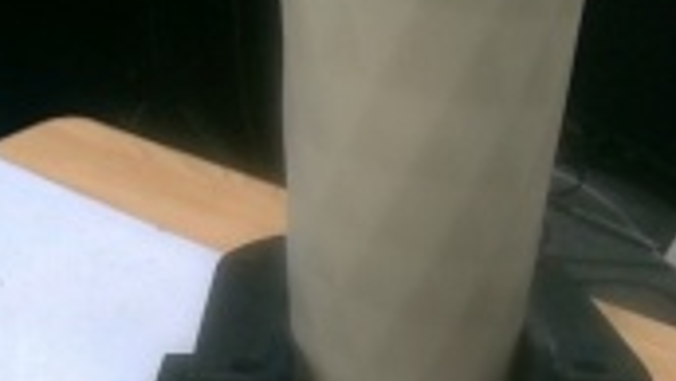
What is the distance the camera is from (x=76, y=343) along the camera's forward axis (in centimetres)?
35.3

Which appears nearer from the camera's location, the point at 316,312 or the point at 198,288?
the point at 316,312

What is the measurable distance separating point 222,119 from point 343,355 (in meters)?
1.456

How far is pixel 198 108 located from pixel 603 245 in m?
0.842

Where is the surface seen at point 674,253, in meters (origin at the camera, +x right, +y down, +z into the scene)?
(0.634, 0.122, 1.630)

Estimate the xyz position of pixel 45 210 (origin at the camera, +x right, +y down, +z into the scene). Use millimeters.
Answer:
(-156, 11, 451)

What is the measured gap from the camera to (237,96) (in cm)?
148.2

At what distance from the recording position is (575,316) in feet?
0.280

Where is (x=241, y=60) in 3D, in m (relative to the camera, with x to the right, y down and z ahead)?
(-0.161, -0.211, 1.446)

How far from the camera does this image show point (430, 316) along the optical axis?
0.074 metres

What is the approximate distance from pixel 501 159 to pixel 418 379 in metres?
0.022

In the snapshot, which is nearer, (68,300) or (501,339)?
(501,339)

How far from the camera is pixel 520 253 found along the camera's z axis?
7.6 centimetres

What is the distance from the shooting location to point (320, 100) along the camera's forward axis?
0.228 ft

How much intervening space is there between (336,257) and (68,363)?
0.297 m

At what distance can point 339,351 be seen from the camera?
0.256ft

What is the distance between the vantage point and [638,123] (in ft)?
5.810

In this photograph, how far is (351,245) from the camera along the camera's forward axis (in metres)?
0.073

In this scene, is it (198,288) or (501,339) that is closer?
(501,339)

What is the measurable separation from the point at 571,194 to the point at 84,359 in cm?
167.3

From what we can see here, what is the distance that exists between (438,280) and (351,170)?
0.012 metres
